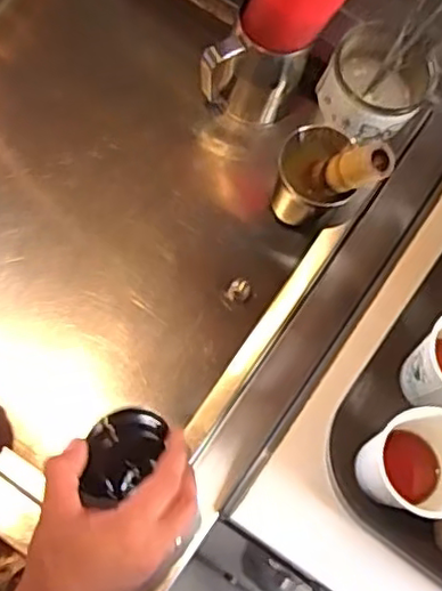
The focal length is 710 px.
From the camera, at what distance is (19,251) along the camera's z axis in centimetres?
63.6

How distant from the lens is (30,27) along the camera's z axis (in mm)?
812

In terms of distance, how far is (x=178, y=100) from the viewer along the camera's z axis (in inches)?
27.56

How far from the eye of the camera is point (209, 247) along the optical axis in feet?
2.202

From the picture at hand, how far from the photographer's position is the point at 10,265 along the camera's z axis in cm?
63.2

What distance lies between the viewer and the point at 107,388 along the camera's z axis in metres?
0.619

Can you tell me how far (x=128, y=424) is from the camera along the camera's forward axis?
1.659 feet

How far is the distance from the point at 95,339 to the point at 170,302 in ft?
0.251

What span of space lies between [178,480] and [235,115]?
1.247ft

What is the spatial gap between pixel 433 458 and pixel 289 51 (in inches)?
13.84

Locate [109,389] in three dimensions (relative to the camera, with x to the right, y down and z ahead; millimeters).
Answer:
(-101, 85, 619)

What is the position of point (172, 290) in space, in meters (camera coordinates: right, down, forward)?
(-0.046, -0.003, 0.648)

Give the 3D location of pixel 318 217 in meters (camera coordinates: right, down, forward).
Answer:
(0.087, -0.070, 0.684)

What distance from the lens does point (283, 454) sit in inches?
23.35

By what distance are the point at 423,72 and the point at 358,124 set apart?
89 mm

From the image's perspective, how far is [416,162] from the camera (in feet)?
2.337

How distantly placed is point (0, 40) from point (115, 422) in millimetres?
525
